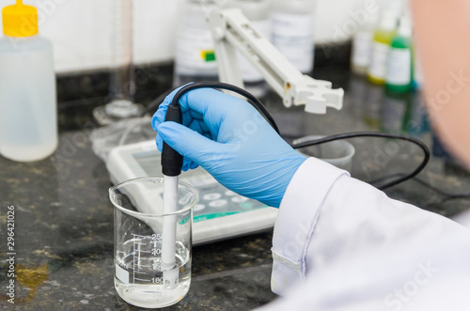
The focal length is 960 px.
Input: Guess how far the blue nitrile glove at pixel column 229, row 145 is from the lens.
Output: 912 mm
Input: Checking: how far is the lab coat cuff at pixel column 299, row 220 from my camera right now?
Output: 893 mm
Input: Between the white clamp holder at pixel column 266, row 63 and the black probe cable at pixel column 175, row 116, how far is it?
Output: 232 mm
